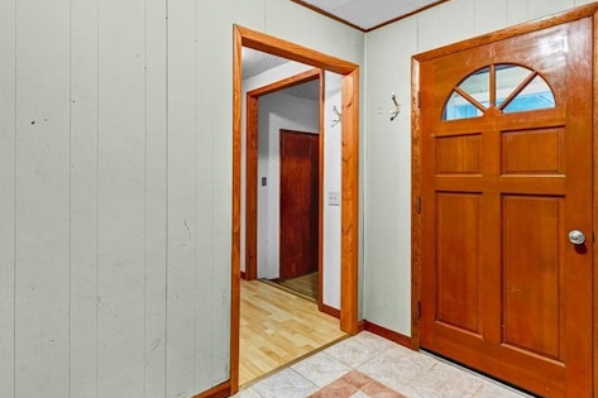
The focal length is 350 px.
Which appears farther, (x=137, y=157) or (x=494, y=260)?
(x=494, y=260)

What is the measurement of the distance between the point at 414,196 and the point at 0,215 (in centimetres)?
229

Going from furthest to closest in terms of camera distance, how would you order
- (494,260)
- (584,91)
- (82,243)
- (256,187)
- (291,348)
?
(256,187) → (291,348) → (494,260) → (584,91) → (82,243)

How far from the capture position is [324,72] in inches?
124

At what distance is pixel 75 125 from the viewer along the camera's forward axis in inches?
56.3

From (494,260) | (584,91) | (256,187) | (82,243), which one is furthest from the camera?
(256,187)

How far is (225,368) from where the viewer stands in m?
1.97

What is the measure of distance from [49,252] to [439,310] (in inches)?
89.5

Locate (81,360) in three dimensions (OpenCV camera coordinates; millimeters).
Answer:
(-929, 688, 1471)

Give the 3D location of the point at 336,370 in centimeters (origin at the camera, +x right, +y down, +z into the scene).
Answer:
(23, 109, 227)

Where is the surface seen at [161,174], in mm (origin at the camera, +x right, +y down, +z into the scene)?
(-676, -118, 1692)

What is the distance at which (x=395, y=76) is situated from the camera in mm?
2619

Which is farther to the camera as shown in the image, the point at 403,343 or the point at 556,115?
the point at 403,343

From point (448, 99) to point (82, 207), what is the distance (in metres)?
2.19

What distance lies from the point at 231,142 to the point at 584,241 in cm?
189

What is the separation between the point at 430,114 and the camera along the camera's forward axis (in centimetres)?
242

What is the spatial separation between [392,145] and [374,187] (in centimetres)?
35

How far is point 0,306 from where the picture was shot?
1278 mm

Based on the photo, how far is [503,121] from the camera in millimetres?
2093

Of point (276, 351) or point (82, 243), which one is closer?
point (82, 243)

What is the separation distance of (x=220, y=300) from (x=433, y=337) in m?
1.48

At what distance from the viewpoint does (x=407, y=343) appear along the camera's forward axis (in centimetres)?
259

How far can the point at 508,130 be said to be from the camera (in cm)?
208
